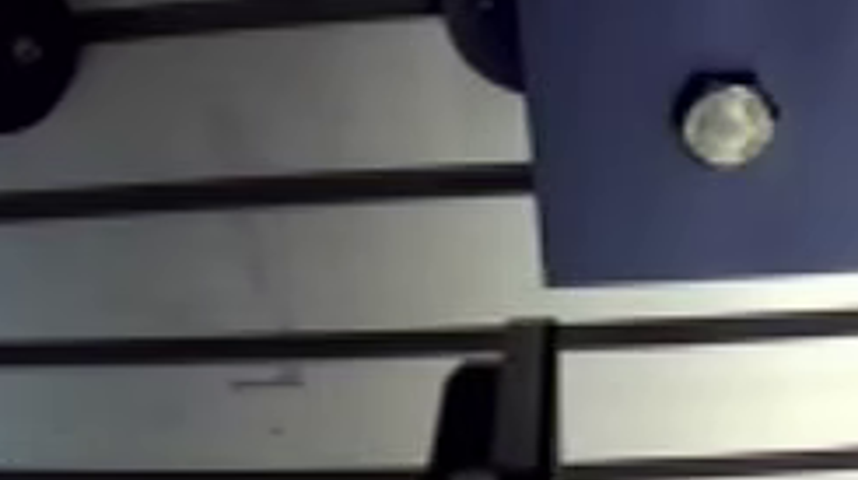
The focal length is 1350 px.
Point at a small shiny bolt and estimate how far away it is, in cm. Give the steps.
Position in the image: (726, 110)
Opposite edges: (681, 126), (775, 126)
Span in the image = 775 - 681 = 94 px
Actual span: about 1.8 cm
Distance = focal length * actual span / span in the image = 1350 * 1.8 / 94 = 25.9 cm
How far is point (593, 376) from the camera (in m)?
0.375
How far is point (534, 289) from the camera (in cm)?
36.0
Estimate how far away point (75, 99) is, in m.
0.332
